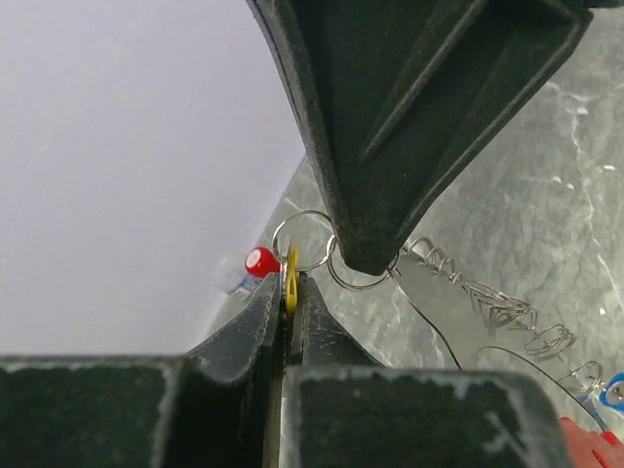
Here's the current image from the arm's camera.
Query: Assess if the spot at pixel 513,34 is at a larger distance from the camera than the spot at pixel 109,90. Yes or no?
Result: No
Query: Which is nearest the camera out of the spot at pixel 576,104 and the spot at pixel 570,40?
Result: The spot at pixel 570,40
Query: Any idea how far the spot at pixel 513,34 is from the spot at pixel 167,267?
Result: Around 22.4 inches
